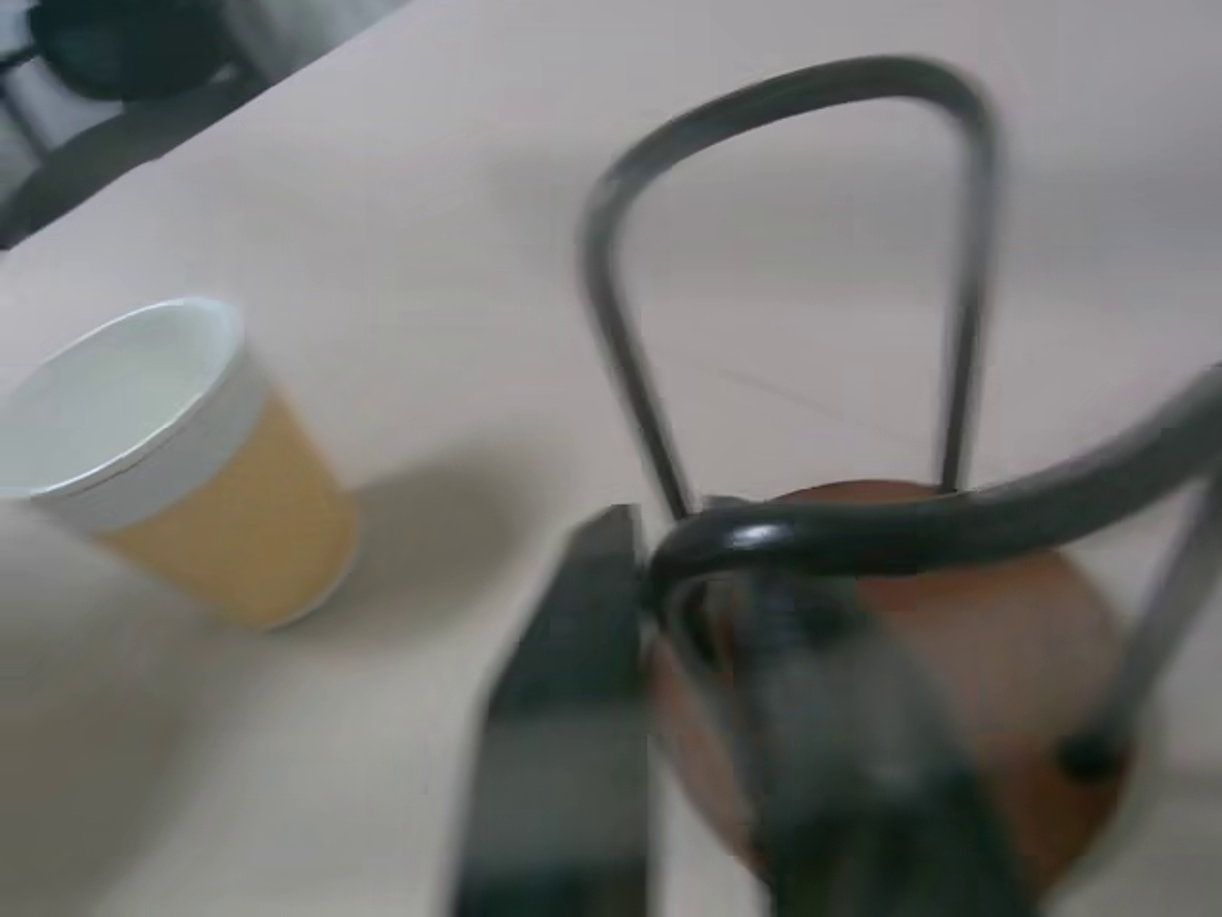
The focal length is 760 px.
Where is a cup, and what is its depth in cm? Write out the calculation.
Position in the image: (107, 411)
Endpoints: (80, 341), (252, 627)
Size in pixels = √((252 − 80)² + (627 − 341)²) = 334 px
Actual size ≈ 10.3 cm
Depth = focal length × actual size / size in pixels = 760 × 10.3 / 334 = 23.4 cm
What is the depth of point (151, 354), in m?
0.231
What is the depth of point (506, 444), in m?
0.272
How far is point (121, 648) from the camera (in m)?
0.259
